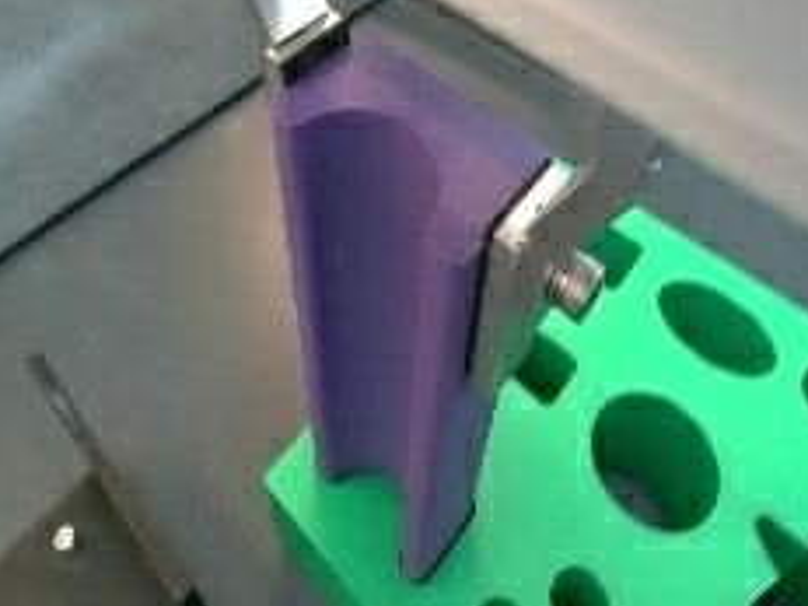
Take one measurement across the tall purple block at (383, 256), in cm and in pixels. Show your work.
Actual size ~ 13.0 cm
Opposite edges: (336, 476), (424, 69)
Size in pixels = sqrt((424 - 336)**2 + (476 - 69)**2) = 416 px
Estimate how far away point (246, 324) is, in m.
0.345
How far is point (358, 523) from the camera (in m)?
0.221
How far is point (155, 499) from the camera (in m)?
0.289
